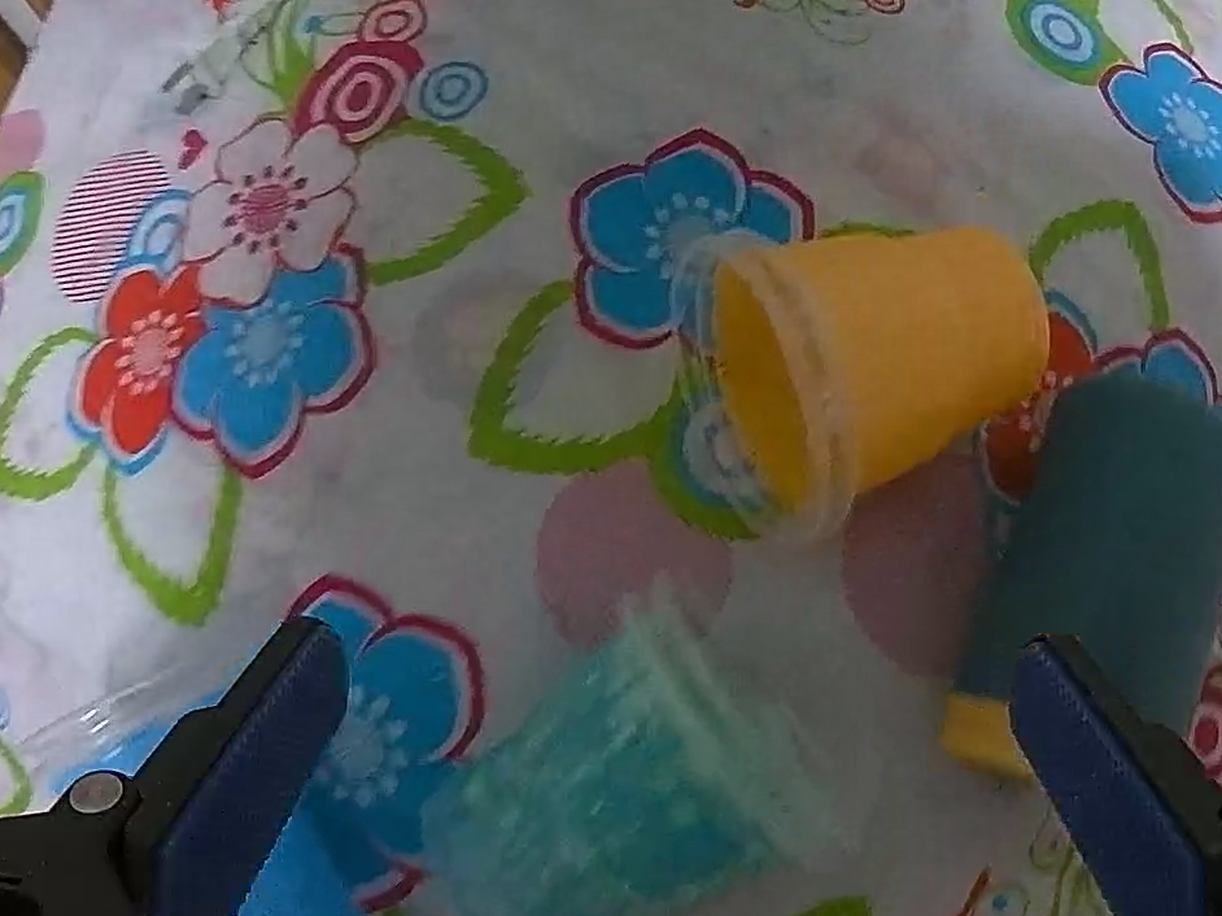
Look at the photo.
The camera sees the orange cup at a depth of 163mm.
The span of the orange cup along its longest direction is 91mm.
